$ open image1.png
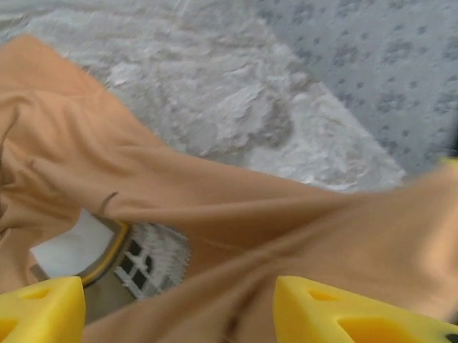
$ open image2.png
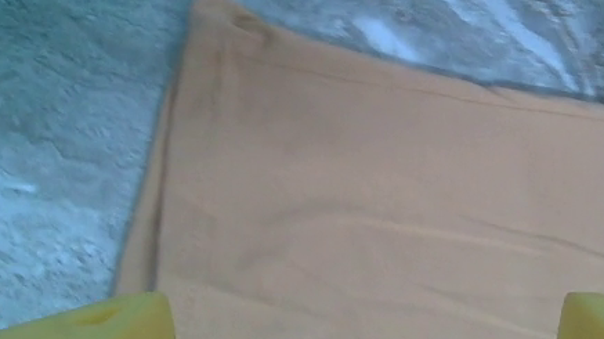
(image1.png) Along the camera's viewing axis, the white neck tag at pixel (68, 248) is 29.7 centimetres out.
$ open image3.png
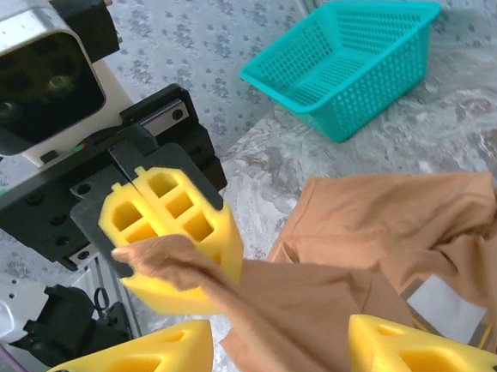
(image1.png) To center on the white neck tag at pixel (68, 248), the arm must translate left.
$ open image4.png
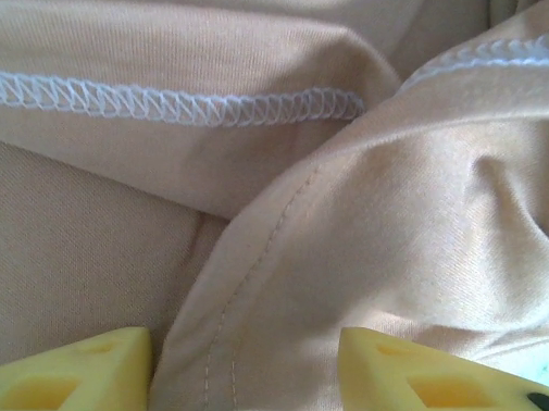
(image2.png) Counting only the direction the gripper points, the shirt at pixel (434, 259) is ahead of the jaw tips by 10.8 centimetres.
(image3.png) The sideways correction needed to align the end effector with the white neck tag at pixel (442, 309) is 15.4 centimetres to the right.
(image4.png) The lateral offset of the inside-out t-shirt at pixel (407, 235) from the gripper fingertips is 3.2 centimetres to the right.
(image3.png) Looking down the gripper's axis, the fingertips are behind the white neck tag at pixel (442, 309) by 16.8 centimetres.
